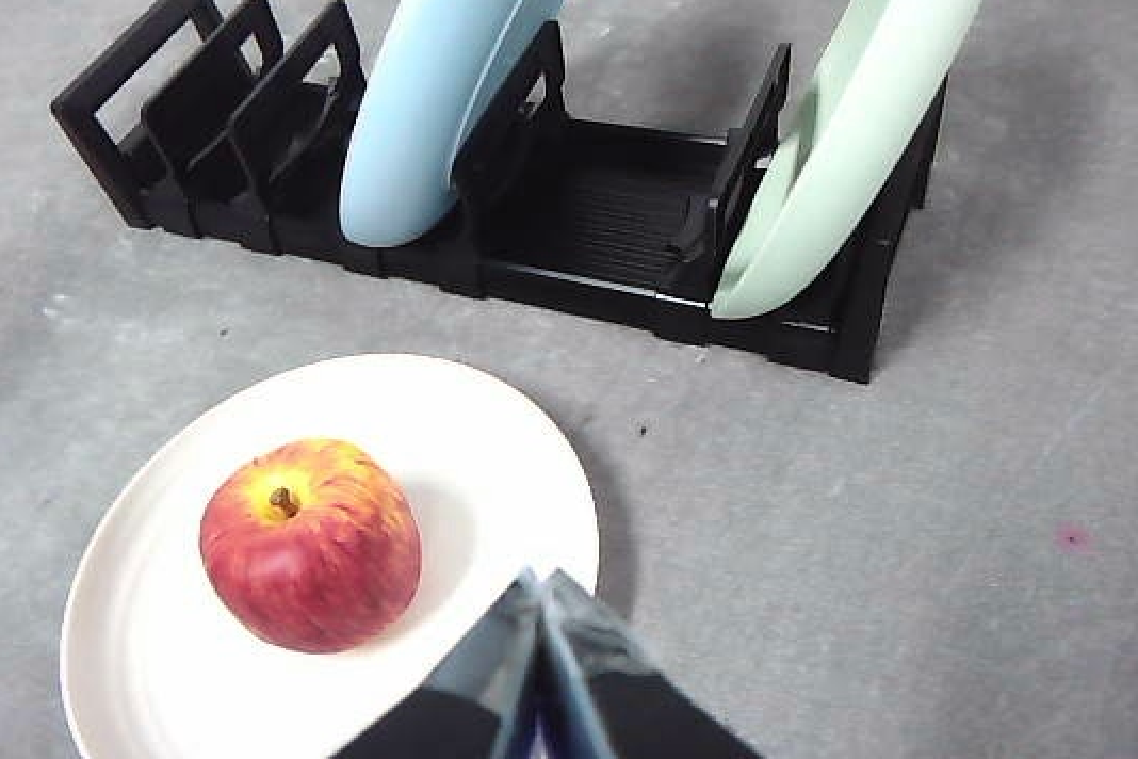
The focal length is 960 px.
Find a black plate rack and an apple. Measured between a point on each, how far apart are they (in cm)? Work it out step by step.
Black plate rack: pixel (602, 220), depth ≈ 47.1 cm
Apple: pixel (307, 540), depth ≈ 30.9 cm
Offset in the image plane ≈ 17.2 cm
Depth offset = 47.1 − 30.9 = 16.2 cm
Distance = √(offset in the image plane² + depth offset²) = √(17.2² + 16.2²) = 23.6 cm
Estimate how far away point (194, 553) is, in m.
0.39
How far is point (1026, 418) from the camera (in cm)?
37.1
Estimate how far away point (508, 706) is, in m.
0.09
